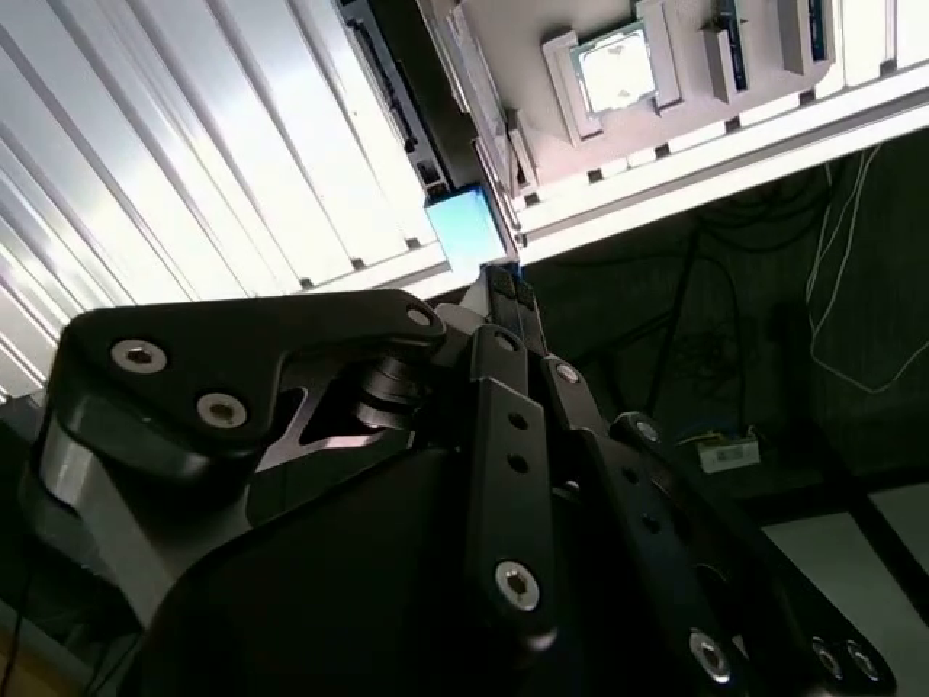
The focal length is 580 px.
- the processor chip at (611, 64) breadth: 3.5 cm.
